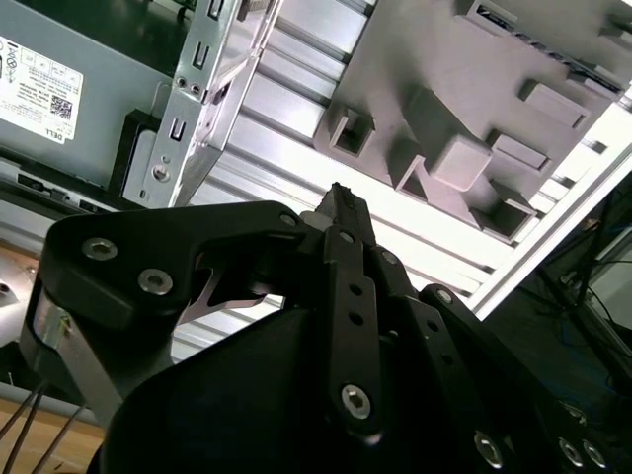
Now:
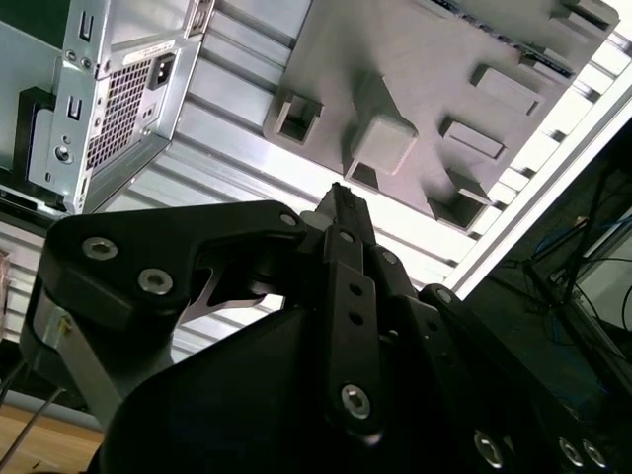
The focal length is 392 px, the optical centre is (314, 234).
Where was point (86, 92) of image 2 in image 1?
[191, 115]
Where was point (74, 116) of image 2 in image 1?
[176, 137]
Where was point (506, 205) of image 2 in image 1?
[544, 214]
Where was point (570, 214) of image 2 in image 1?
hidden
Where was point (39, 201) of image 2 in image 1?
hidden
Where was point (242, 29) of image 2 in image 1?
[298, 44]
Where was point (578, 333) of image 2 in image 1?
[592, 335]
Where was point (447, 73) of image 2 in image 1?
[496, 88]
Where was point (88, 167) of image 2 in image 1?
[180, 184]
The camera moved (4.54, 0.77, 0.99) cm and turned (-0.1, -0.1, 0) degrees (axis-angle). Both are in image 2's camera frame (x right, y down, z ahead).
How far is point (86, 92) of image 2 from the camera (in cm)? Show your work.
Match in image 1: (191, 115)
Lens distortion: small
With the camera's turn undone = (191, 115) rotated by (0.1, 0.1, 0) degrees = (192, 114)
Disparity in x = 192 - 86 = 106 px
Pixels from centre = 192 - 314 = -122 px
Depth = (focal length * move right - pixels from centre * move ahead) / disparity = (392 * 4.54 - (-122) * 0.99) / 106 = (1779.68 - (-120.78)) / 106 = 1900.46 / 106 = 17.9 cm
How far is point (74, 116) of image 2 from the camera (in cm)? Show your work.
Match in image 1: (176, 137)
Lens distortion: small
With the camera's turn undone = (176, 137) rotated by (0.1, 0.1, 0) degrees = (177, 136)
Disparity in x = 177 - 74 = 103 px
Pixels from centre = 177 - 314 = -137 px
Depth = (focal length * move right - pixels from centre * move ahead) / disparity = (392 * 4.54 - (-137) * 0.99) / 103 = (1779.68 - (-135.63)) / 103 = 1915.31 / 103 = 18.6 cm
